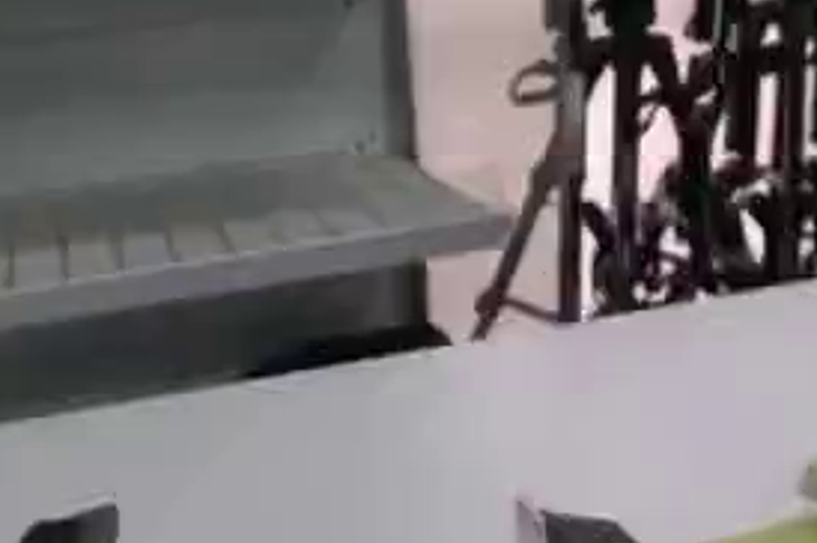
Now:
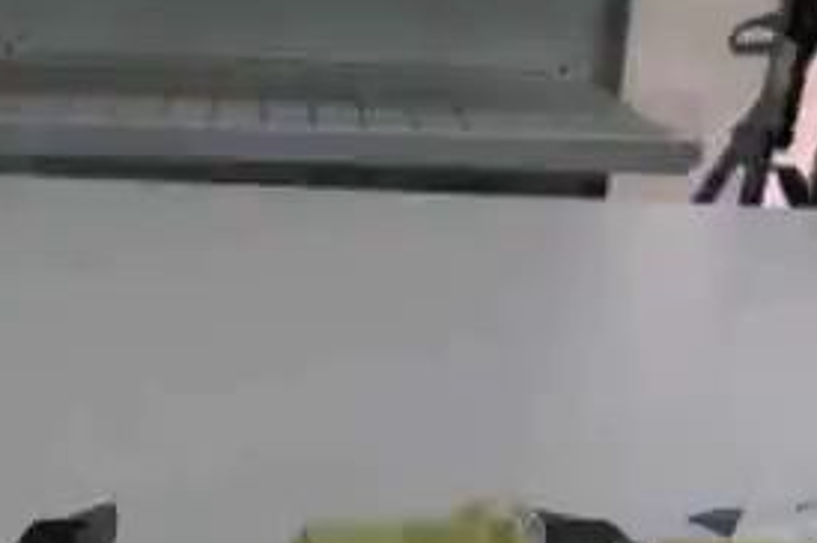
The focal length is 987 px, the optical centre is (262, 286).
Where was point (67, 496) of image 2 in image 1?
out of view
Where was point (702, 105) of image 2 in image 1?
[502, 169]
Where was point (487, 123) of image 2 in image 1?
[298, 228]
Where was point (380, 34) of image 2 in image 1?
[169, 143]
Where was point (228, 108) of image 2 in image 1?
[25, 263]
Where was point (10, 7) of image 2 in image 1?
out of view
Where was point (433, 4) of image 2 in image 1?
[218, 105]
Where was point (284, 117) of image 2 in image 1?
[88, 262]
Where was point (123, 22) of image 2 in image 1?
out of view
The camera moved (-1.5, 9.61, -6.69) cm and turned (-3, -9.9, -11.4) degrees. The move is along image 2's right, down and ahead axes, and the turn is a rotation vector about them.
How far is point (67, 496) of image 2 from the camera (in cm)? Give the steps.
Same point in image 1: out of view, so can't triangulate
Depth by eye ~ 31.6 cm
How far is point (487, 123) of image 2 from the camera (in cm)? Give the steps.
Same point in image 1: (298, 228)
Lens distortion: small
Without the rotation = (298, 228) rotated by (3, 9.9, 11.4) degrees = (487, 200)
Parallax in y = 200 - 123 = 77 px
Pixels from centre = 200 - 286 = -86 px
Depth = (focal length * move down - pixels from centre * move ahead) / parallax = (987 * 9.61 - (-86) * (-6.69)) / 77 = (9485.07 - 575.34) / 77 = 8909.73 / 77 = 115.7 cm
